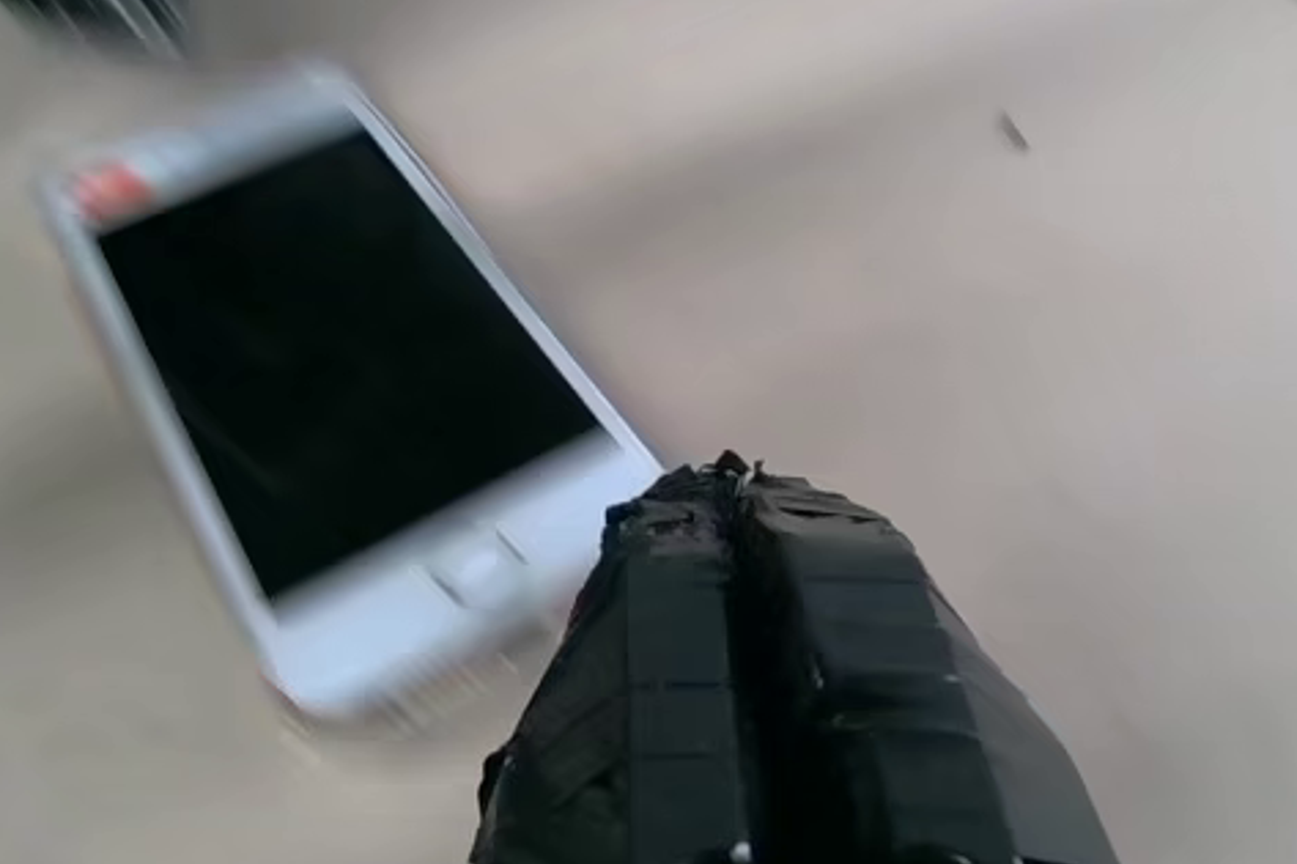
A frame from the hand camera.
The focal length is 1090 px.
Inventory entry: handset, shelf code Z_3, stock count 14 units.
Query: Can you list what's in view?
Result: A white phone, black gripper fingers, a pale surface, a small dark speck and a dark object at the top left corner.
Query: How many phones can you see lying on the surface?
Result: There is one phone.
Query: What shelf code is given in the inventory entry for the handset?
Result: The shelf code for the handset is Z_3.
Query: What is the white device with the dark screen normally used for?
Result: It is normally used for making calls, sending messages and running apps.
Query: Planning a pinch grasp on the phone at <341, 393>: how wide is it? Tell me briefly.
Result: The phone at <341, 393>: about 6.0 centimetres.
